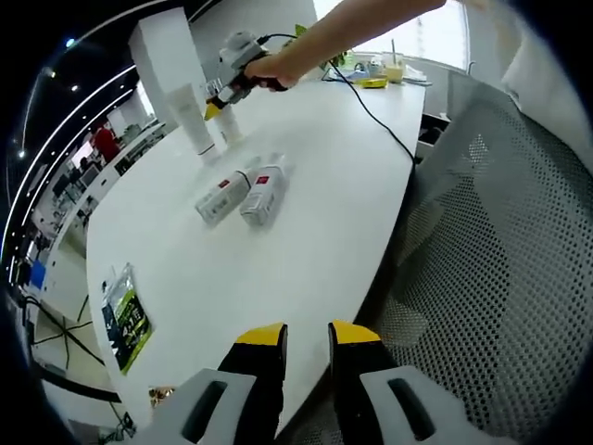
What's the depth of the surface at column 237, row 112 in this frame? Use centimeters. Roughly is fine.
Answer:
approximately 62 cm
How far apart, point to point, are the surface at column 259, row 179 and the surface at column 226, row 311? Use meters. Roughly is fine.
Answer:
approximately 0.16 m
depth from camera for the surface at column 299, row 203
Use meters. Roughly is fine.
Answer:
approximately 0.24 m
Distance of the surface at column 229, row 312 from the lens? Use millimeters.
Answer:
approximately 170 mm
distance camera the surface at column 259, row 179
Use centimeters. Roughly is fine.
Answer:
approximately 24 cm
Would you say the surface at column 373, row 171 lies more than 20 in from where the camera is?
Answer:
no
